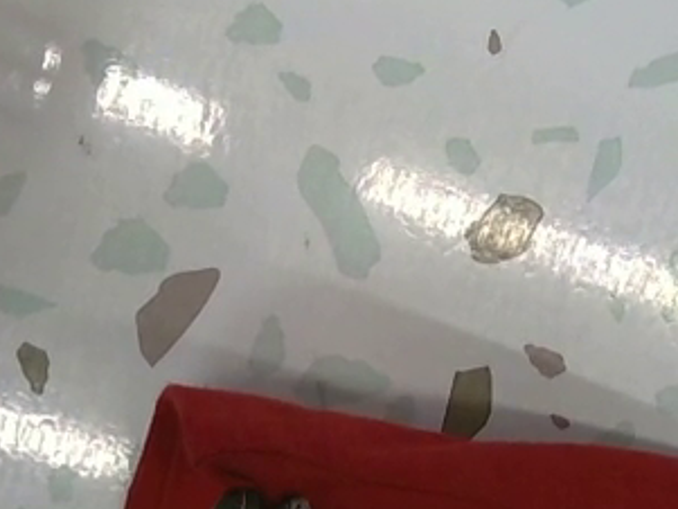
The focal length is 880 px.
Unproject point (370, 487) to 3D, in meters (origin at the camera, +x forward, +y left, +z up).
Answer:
(0.194, -0.007, -0.053)

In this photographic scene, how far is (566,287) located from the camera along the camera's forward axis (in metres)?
0.21

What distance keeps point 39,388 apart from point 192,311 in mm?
42

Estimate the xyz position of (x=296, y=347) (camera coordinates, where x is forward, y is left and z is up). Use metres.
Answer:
(0.209, 0.010, -0.022)

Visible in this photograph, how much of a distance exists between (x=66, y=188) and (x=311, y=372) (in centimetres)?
7.1

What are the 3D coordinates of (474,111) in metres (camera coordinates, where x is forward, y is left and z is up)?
(0.207, -0.031, 0.032)

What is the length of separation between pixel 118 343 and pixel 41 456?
3.4cm

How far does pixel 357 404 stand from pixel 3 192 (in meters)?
0.10

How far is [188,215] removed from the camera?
0.21 m

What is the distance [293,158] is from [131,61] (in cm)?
4.2

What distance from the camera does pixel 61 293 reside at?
0.21 meters

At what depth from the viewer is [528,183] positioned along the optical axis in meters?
0.21

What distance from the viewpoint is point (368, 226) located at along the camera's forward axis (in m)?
0.21

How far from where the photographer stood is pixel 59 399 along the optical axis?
207 millimetres

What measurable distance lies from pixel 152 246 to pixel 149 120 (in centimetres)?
2.9

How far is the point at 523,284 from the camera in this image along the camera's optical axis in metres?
0.21

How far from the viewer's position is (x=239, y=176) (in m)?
0.21

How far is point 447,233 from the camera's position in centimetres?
20.9
